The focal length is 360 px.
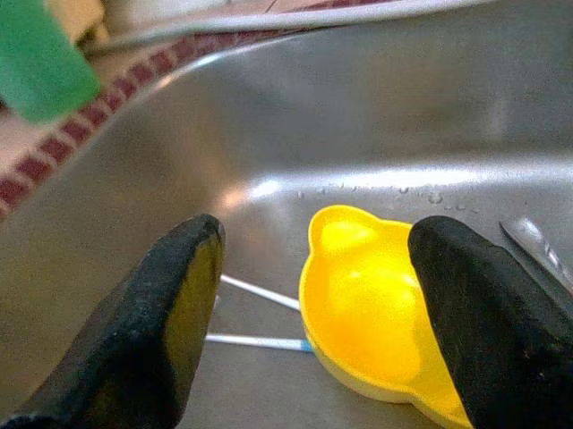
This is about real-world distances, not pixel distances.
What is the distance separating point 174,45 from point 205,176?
0.360ft

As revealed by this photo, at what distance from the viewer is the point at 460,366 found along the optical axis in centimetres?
7.5

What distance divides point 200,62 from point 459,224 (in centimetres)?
25.2

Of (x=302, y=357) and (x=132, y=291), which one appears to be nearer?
(x=132, y=291)

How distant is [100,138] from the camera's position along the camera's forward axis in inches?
9.77

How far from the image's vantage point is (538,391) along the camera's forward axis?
5.6cm

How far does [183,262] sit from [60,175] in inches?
7.66

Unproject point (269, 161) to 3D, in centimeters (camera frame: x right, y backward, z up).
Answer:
(-1.4, -32.4, 4.6)

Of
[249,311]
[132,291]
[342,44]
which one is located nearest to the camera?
[132,291]

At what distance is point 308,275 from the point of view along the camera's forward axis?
219 millimetres

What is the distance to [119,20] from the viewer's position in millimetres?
376

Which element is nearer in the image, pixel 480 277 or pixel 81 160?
pixel 480 277

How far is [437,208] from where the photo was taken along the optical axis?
282mm

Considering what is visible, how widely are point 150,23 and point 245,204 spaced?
0.667ft

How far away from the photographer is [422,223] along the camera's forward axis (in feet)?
0.32

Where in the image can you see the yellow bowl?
[372, 313]

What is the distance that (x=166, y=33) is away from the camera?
296 mm

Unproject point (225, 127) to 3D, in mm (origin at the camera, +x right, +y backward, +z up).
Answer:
(-51, -303, 72)
